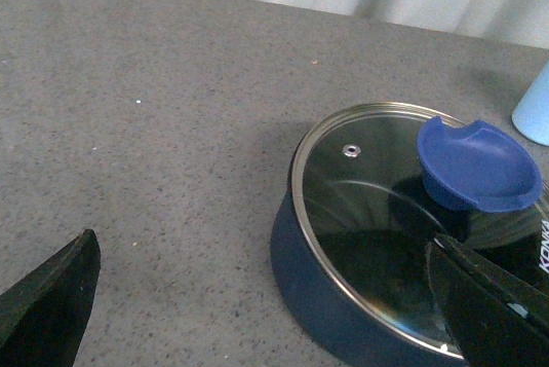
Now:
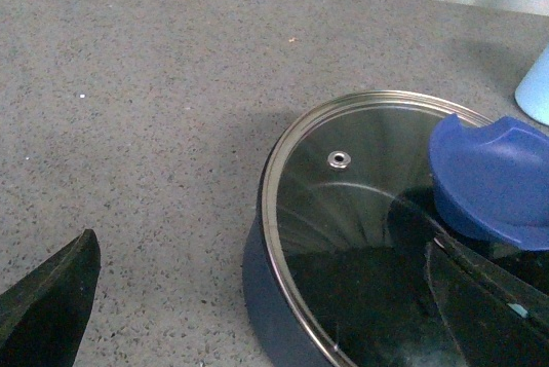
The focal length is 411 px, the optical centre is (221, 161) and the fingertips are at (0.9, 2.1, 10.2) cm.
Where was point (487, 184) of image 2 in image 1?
[462, 168]
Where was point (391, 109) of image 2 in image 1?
[394, 117]
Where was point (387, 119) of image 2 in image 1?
[390, 125]
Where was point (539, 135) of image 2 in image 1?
[503, 135]
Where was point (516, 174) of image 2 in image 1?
[485, 161]
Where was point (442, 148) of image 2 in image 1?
[427, 140]
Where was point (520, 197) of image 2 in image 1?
[486, 177]
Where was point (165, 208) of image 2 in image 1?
[207, 193]
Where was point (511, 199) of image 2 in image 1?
[479, 178]
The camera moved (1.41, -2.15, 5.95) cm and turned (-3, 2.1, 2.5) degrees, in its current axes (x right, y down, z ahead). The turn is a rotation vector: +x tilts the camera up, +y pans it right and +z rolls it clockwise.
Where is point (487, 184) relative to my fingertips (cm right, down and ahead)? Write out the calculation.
Same point in image 1: (462, 168)
Lens distortion: small
Corrected for the turn = (462, 168) rotated by (3, -2.1, -2.5) degrees = (442, 137)
Shift in y = 137 - 184 = -47 px
Pixels from centre = 137 - 161 = -24 px
Depth = (focal length * move down - pixels from centre * move ahead) / shift = (411 * (-2.15) - (-24) * 5.95) / (-47) = (-883.65 - (-142.8)) / (-47) = -740.85 / (-47) = 15.8 cm
Right of the camera = (x - centre x) * depth / focal length = (487 - 221) * 15.8 / 411 = 10.2 cm
Down from the camera = (y - centre y) * depth / focal length = (184 - 161) * 15.8 / 411 = 0.9 cm
From the fingertips = (right, down, depth) - fingertips = (10.2, 0.9, 15.8) - (0.9, 2.1, 10.2) = (9.3, -1.2, 5.6) cm
Between the fingers? no
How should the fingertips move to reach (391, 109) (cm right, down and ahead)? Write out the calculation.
Same point in image 1: (394, 117)
Lens distortion: small
Corrected for the turn = (394, 117) rotated by (3, -2.1, -2.5) degrees = (375, 89)
Shift in y = 89 - 109 = -20 px
Pixels from centre = 89 - 161 = -72 px
Depth = (focal length * move down - pixels from centre * move ahead) / shift = (411 * (-2.15) - (-72) * 5.95) / (-20) = (-883.65 - (-428.4)) / (-20) = -455.25 / (-20) = 22.8 cm
Right of the camera = (x - centre x) * depth / focal length = (391 - 221) * 22.8 / 411 = 9.4 cm
Down from the camera = (y - centre y) * depth / focal length = (109 - 161) * 22.8 / 411 = -2.9 cm
From the fingertips = (right, down, depth) - fingertips = (9.4, -2.9, 22.8) - (0.9, 2.1, 10.2) = (8.5, -5.0, 12.6) cm
Between the fingers? no
